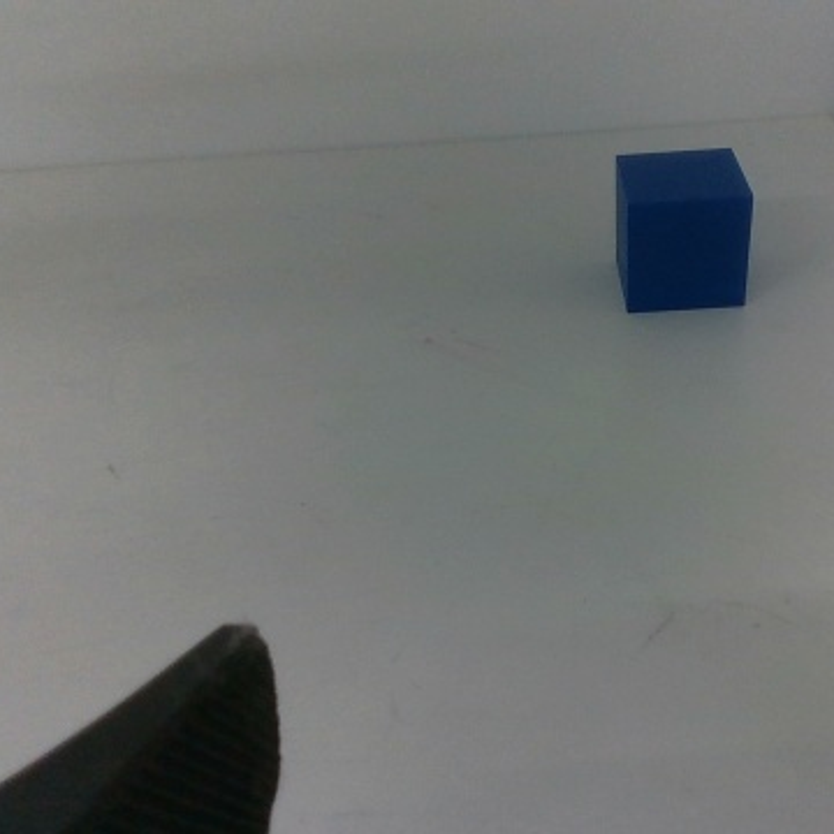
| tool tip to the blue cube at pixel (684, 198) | 33.1 cm |
